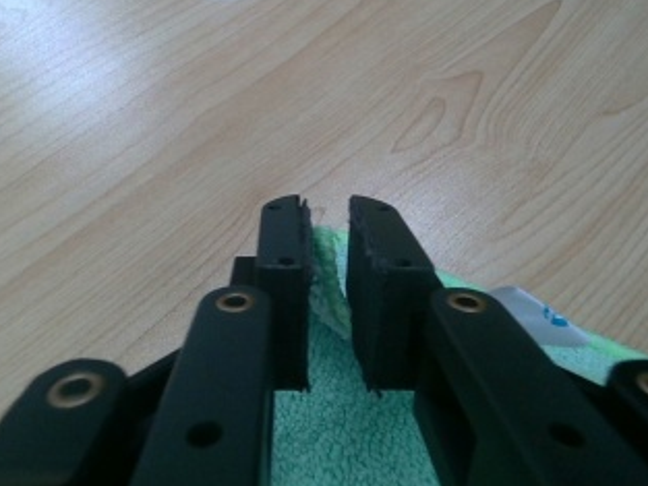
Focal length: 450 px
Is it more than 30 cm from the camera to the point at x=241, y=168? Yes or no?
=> no
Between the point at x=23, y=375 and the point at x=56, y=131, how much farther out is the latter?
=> My estimate is 4.3 cm.
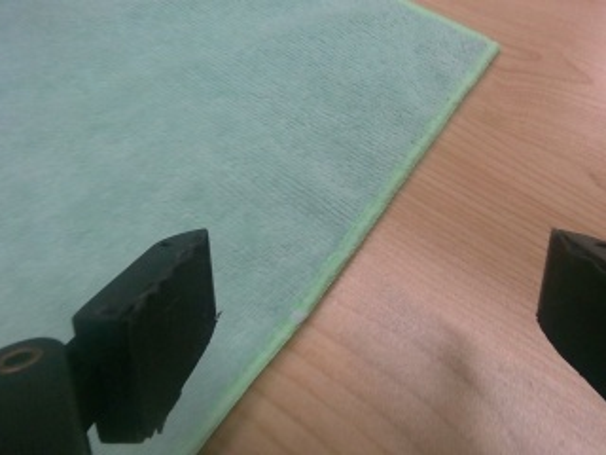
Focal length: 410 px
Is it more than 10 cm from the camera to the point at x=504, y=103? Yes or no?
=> yes
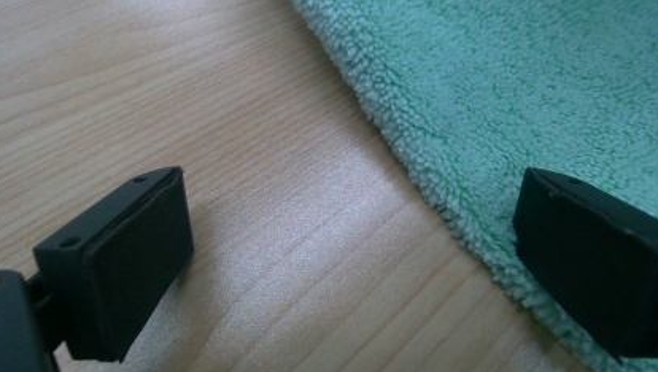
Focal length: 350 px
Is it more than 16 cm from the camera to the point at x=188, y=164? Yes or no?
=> no
